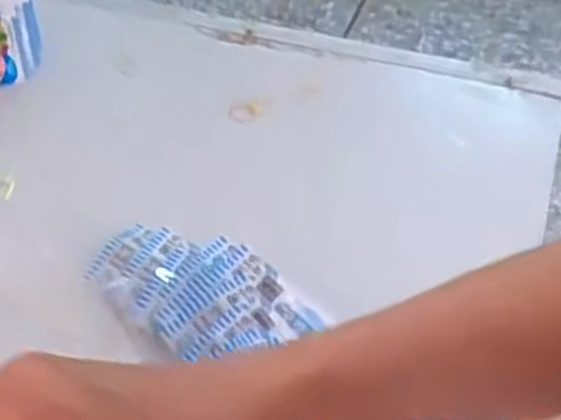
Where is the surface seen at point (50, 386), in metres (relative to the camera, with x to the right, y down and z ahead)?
(-0.078, 0.060, 0.282)

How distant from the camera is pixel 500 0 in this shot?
2572 mm

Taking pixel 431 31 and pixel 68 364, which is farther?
pixel 431 31

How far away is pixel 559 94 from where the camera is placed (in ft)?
2.493

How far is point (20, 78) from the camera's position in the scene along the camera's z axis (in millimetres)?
739

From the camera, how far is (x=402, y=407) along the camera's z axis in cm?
35.3

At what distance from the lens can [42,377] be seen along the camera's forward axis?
0.933 feet

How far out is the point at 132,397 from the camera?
0.286m

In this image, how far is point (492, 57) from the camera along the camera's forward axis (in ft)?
7.693

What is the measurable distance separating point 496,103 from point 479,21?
5.973 feet

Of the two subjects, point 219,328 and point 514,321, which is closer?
point 514,321

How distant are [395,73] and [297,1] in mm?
1628

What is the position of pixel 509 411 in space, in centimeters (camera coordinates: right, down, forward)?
(10.2, 9.0, 38.3)

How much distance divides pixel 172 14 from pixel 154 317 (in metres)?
0.396

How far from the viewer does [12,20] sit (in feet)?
2.313

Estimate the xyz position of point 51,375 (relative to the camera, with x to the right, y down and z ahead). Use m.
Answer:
(-0.079, 0.057, 0.287)

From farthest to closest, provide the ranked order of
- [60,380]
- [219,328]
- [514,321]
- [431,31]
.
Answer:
1. [431,31]
2. [219,328]
3. [514,321]
4. [60,380]

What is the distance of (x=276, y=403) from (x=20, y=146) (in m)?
0.541

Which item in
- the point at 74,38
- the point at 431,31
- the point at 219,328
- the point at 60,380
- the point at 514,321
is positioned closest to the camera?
the point at 60,380

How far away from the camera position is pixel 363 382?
1.065ft

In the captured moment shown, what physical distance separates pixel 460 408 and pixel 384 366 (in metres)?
0.060

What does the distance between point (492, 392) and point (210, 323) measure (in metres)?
0.196

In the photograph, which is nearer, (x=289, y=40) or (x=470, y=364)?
(x=470, y=364)
